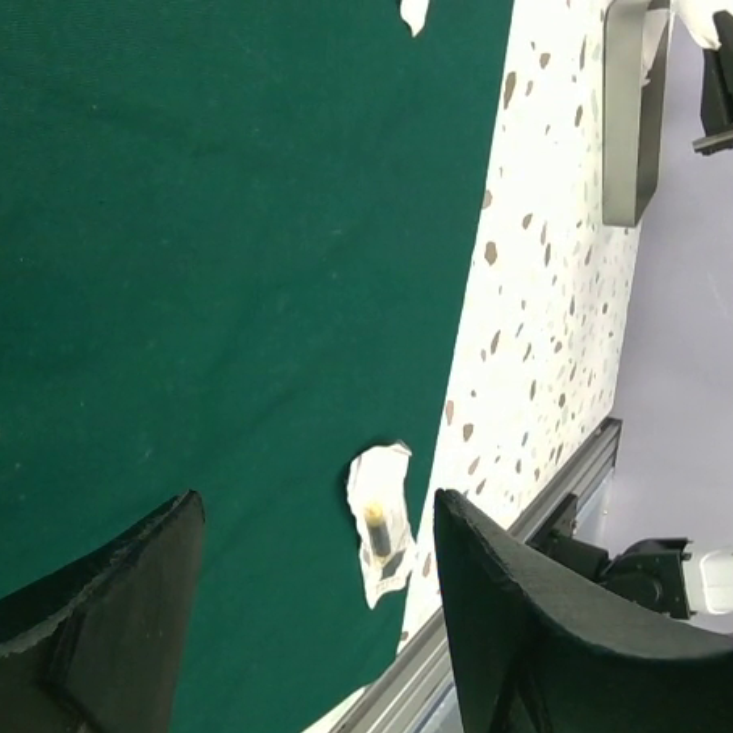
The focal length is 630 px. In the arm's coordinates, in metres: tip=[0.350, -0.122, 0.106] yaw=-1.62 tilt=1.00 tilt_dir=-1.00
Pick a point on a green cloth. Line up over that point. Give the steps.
Green cloth: at (152, 242)
Going straight down, the gripper lands at: (97, 409)
Offset right in the picture: about 0.026 m
Offset up in the picture: about 0.050 m
Picture right, in the arm's axes = (cos(yaw), sin(yaw)) = (cos(-1.62), sin(-1.62)) = (-0.049, -0.999)
Picture up, in the arm's axes = (-sin(yaw), cos(yaw)) = (0.999, -0.049)
Move = offset right * picture right + offset up * picture up = 0.026 * (-0.049, -0.999) + 0.050 * (0.999, -0.049) = (0.049, -0.028) m
Target = tip + move = (0.350, -0.122) + (0.049, -0.028) = (0.399, -0.150) m
Distance to move = sqrt(0.049^2 + (-0.028)^2) = 0.056 m
Lined up before moving (within 0.02 m)? 0.056 >= 0.02, so no
